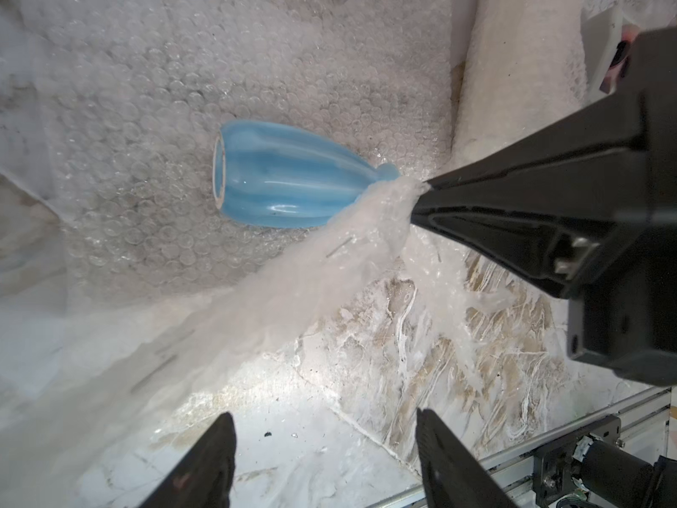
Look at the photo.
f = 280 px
Input: Is the spread bubble wrap at (138,145) further back in the scene than the bubble wrap roll at (513,87)? Return a boolean.
Output: false
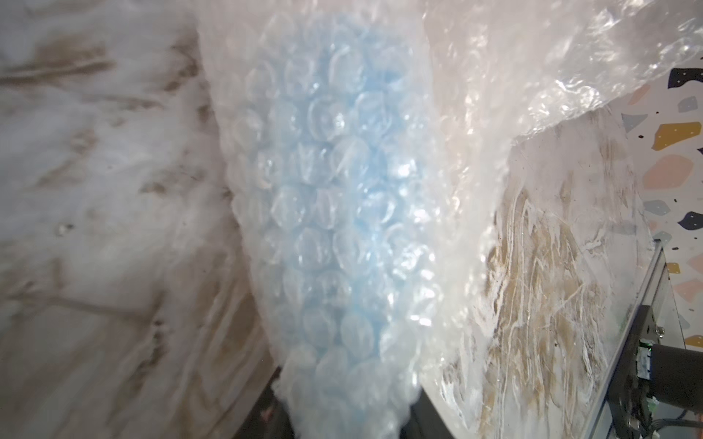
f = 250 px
Input: Is point (623,209) further back in the scene than point (147,57)? Return a boolean.
Output: true
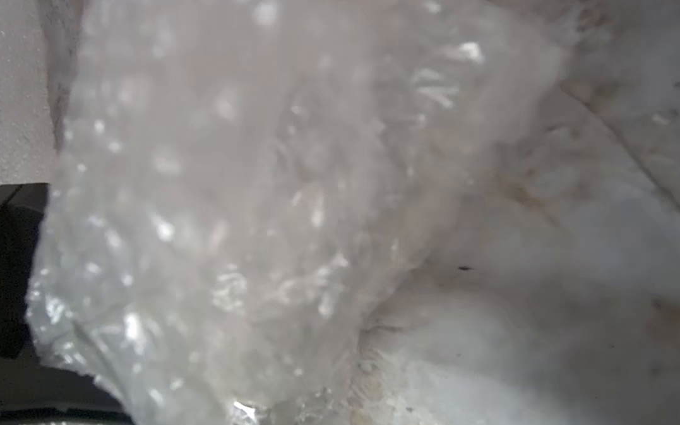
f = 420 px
Input: Is point (425,299) further back in the scene than point (56,22)? Return a boolean.
Output: false
